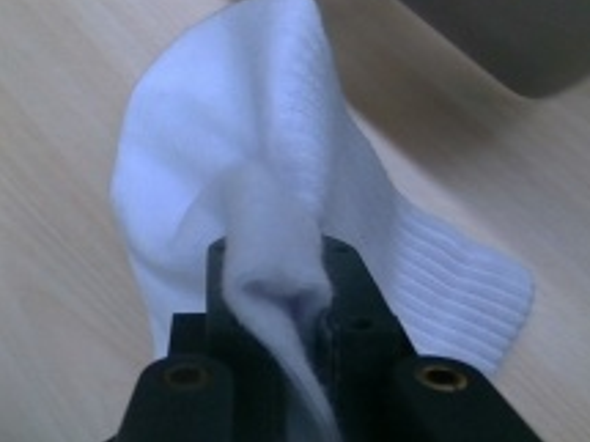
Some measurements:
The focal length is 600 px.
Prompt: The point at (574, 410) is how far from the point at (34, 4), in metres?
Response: 0.199 metres

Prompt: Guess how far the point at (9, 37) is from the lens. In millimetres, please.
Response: 183 millimetres

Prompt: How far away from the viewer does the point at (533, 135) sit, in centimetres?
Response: 17.4 centimetres

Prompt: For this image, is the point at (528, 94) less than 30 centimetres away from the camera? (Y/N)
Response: Y

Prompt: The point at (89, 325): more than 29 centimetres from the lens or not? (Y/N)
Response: N

